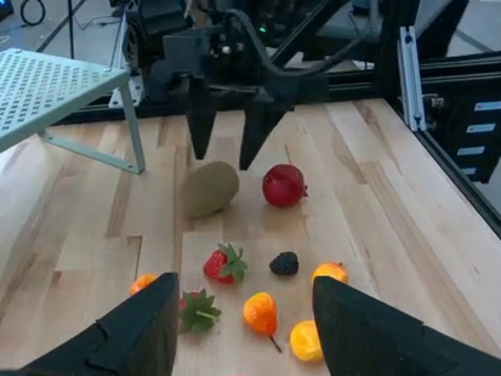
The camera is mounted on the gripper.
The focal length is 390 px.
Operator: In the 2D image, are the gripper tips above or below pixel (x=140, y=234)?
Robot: The gripper tips appear below pixel (x=140, y=234) in the 2D image.
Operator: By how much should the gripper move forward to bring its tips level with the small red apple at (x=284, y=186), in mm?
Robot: About 315 mm, forward only.
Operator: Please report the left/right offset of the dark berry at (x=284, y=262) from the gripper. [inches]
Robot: Maybe 2.2 in to the right.
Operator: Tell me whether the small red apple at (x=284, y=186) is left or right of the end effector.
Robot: My answer: right.
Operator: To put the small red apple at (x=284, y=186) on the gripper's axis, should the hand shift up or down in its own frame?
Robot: Move down.
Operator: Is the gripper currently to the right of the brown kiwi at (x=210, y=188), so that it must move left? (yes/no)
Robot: Yes
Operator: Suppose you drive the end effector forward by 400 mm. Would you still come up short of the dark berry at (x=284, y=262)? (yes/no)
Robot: No
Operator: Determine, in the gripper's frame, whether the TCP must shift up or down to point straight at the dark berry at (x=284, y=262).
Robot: It's down in the gripper's frame.
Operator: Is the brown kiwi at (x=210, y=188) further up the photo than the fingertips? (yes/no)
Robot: Yes.
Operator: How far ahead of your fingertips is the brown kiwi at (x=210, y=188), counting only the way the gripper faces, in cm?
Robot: Approx. 34.1 cm.
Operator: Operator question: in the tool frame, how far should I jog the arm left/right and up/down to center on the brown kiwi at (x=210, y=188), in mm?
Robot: Move the gripper 12 mm to the left and 63 mm down.
